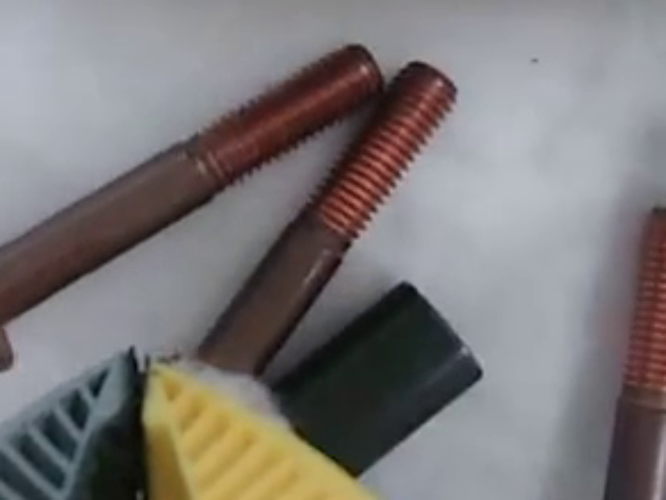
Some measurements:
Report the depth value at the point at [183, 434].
It's 11.6 cm away.

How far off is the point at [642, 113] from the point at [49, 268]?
It comes to 9.6 cm.

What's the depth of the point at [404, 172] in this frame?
Its depth is about 15.8 cm.

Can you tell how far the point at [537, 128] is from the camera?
It's roughly 16.7 cm from the lens.

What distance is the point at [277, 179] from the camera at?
Estimated at 15.9 cm.

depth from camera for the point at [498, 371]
17.0 cm or so.

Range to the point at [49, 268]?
14.6 cm, roughly.

